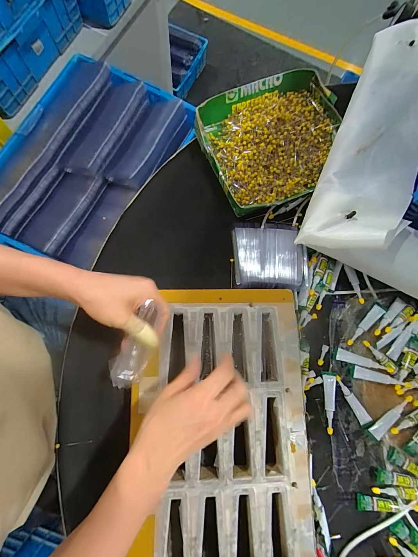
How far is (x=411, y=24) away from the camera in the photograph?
0.473 meters

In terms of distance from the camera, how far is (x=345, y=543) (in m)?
0.365

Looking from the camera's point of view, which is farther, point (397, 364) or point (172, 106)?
point (172, 106)

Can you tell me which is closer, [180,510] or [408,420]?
[180,510]

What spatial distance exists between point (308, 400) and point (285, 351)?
93mm

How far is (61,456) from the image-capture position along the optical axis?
1.153ft

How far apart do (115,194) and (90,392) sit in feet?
1.383

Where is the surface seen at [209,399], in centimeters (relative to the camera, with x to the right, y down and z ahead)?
(0.1, 11.9, 26.2)

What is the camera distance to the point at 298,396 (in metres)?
0.359

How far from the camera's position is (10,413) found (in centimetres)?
23.2

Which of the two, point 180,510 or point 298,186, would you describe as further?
point 298,186

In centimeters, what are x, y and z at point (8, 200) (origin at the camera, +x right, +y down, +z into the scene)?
(-41.3, -16.0, 54.6)

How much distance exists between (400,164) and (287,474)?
0.458 m

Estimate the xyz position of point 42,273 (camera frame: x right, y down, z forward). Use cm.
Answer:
(-16.9, -0.5, 26.9)

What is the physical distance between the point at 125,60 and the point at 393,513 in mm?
1433

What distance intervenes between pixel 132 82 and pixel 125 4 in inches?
10.95

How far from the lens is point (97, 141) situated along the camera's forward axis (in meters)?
0.603

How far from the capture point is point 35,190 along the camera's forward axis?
1.982 feet

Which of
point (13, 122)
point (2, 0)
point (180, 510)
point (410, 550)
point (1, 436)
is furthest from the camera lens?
point (13, 122)

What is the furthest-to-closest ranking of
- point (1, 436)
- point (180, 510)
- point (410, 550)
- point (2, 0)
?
point (2, 0), point (410, 550), point (180, 510), point (1, 436)

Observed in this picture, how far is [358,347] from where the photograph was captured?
1.371ft

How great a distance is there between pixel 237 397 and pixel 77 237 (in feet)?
1.627

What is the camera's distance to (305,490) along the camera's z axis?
0.337m
